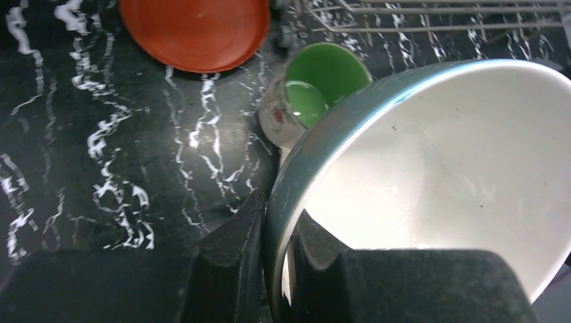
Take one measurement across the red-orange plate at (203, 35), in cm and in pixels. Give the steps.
Actual size ≈ 15.9 cm
Edge pixels: (132, 36), (264, 36)
Apparent size = 264 - 132 = 132 px
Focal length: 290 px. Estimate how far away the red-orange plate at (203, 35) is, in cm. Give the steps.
Distance from the camera = focal length * actual size / apparent size = 290 * 15.9 / 132 = 34.9 cm
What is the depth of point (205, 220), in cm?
35.1
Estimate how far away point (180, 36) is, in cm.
35.8
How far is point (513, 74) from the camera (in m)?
0.107
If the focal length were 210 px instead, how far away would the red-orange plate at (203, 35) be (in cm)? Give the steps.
Distance from the camera = focal length * actual size / apparent size = 210 * 15.9 / 132 = 25.3 cm
